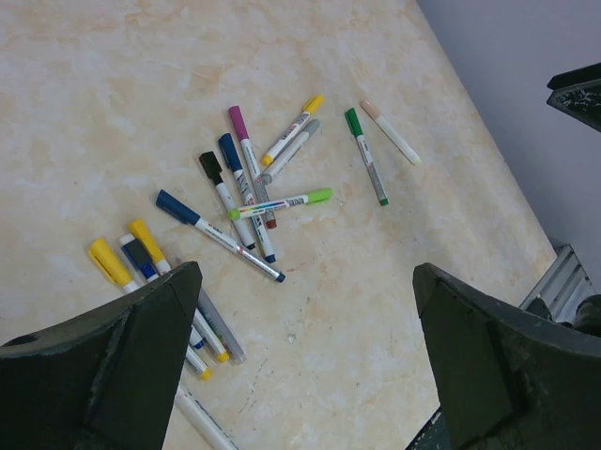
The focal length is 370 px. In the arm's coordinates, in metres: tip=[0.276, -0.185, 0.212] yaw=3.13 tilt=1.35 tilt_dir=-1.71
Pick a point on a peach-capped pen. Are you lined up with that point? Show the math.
Peach-capped pen: pixel (390, 131)
Spot straight below the gripper: (193, 337)
Offset right in the image ≈ 0.241 m
Offset up in the image ≈ 0.308 m
Image right, in the arm's axes = (cos(yaw), sin(yaw)) = (cos(3.13), sin(3.13)) = (-1.000, 0.012)
Image up, in the arm's axes = (-sin(yaw), cos(yaw)) = (-0.012, -1.000)
Move = offset right × image right + offset up × image up = 0.241 × (-1.000, 0.012) + 0.308 × (-0.012, -1.000) = (-0.245, -0.305) m
New position = tip + move = (0.276, -0.185) + (-0.245, -0.305) = (0.031, -0.490) m
Length of the move = √((-0.245)² + (-0.305)²) = 0.391 m
Lined up (within 0.02 m)? 0.391 ≥ 0.02, so no
